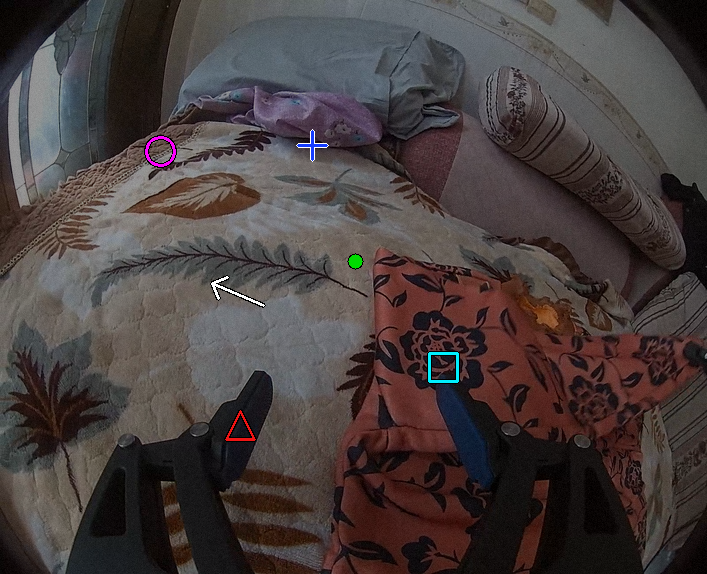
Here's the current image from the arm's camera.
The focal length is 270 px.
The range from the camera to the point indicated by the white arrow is 197 mm.
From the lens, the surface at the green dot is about 266 mm away.
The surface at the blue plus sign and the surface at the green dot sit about 275 mm from each other.
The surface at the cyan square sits 186 mm from the camera.
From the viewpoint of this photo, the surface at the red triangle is 77 mm away.
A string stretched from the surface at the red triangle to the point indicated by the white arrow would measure 152 mm.
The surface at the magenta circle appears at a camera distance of 317 mm.
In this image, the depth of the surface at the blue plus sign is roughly 404 mm.
